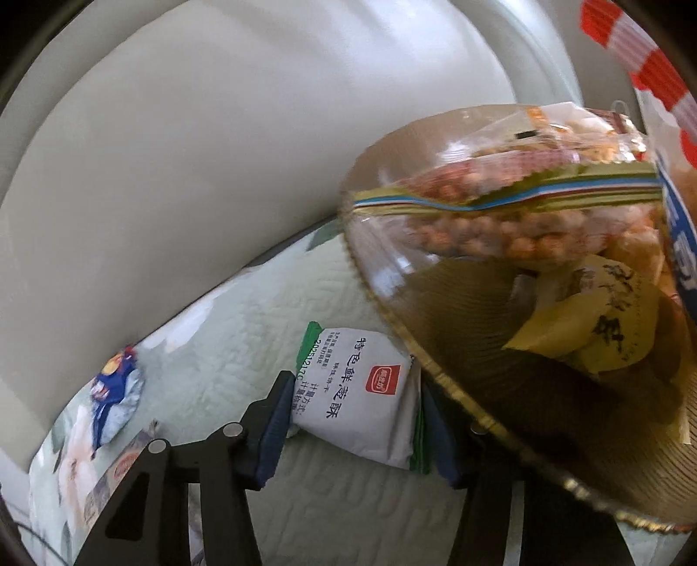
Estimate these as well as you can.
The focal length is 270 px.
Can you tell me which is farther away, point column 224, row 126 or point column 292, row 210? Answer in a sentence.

Point column 292, row 210 is further away.

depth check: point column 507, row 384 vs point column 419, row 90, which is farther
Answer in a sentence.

Point column 419, row 90 lies farther out.

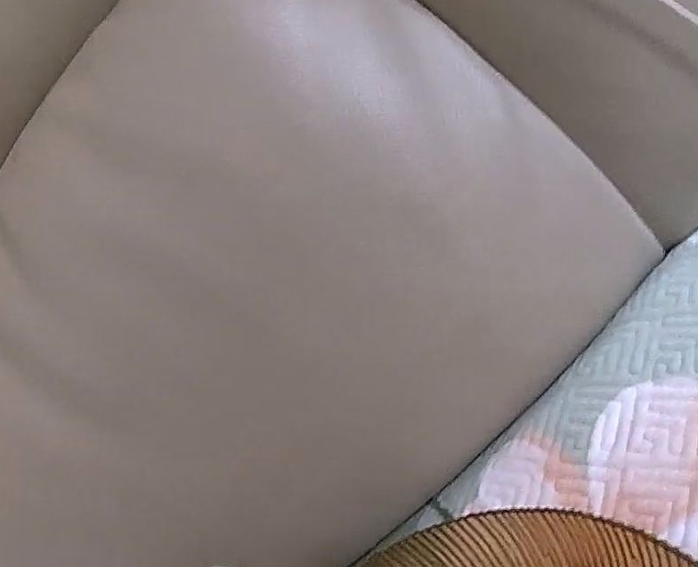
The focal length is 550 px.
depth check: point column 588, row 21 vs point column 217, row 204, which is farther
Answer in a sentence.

Point column 217, row 204 lies farther out.

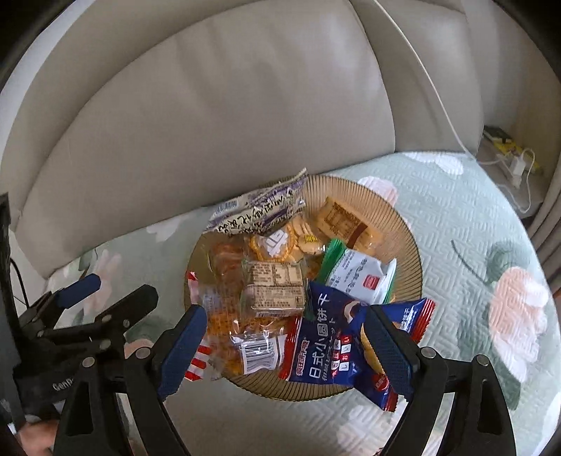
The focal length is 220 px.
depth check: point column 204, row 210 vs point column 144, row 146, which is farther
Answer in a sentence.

Point column 204, row 210 lies farther out.

